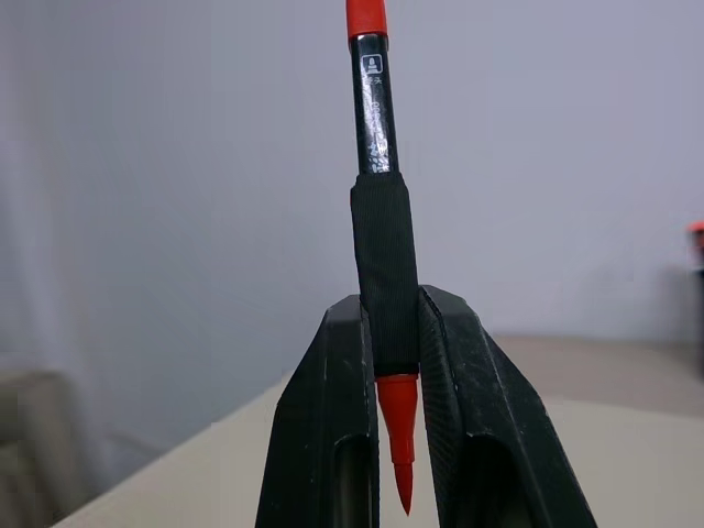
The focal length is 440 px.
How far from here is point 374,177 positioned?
10.0 cm

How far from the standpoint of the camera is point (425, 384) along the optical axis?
0.263 feet

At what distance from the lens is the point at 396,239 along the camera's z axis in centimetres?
9.7

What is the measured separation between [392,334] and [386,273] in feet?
0.044

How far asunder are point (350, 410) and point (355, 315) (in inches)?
1.03

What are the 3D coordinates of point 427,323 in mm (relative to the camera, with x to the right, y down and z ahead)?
(14, 11, 84)

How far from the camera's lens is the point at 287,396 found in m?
0.066

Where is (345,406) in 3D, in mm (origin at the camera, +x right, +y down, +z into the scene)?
(-1, 20, 63)

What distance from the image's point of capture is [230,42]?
2.595ft

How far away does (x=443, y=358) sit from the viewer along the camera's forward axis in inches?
2.71

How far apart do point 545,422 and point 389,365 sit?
3.7 centimetres

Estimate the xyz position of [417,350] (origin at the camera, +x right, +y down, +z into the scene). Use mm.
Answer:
(14, 18, 92)

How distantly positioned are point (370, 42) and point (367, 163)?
0.029 m

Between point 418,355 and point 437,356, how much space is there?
2.0cm

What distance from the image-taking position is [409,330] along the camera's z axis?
0.093m

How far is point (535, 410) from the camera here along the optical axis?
0.203 ft

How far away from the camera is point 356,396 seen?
6.4 centimetres
